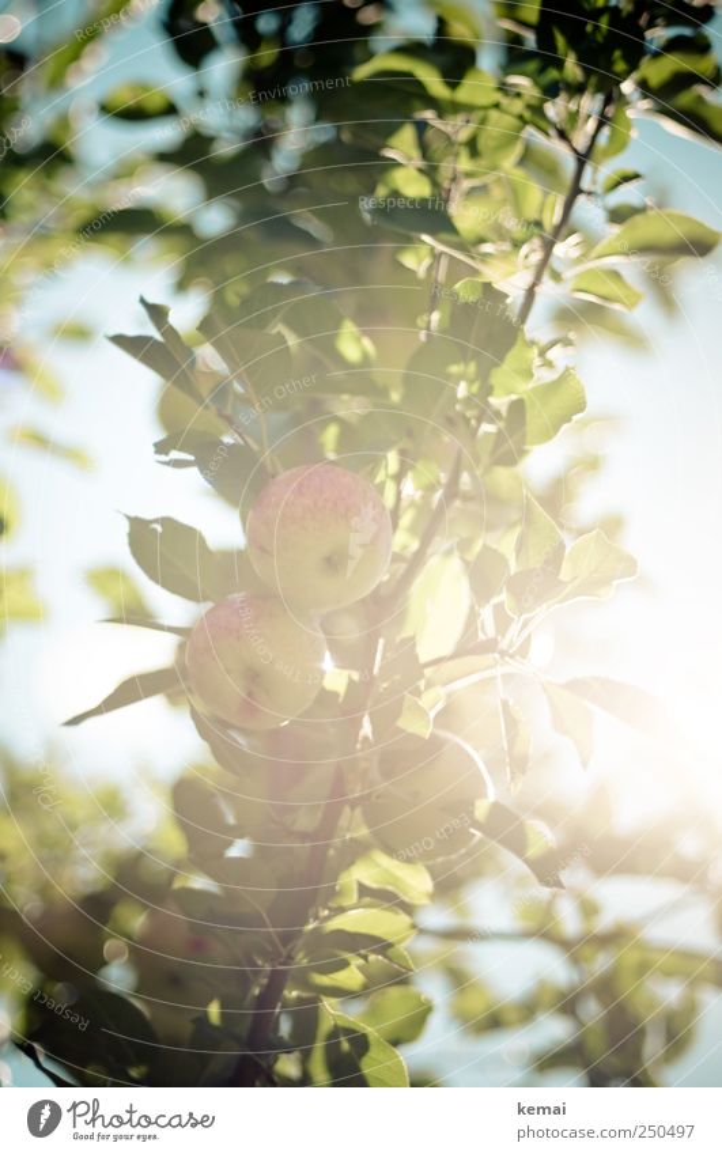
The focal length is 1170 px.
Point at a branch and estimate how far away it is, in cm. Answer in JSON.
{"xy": [564, 208], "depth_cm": 61.5}
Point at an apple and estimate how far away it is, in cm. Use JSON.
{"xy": [320, 537], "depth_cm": 56.8}
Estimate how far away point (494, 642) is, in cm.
58.1
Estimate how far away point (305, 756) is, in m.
0.585
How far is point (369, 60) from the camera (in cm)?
63.7
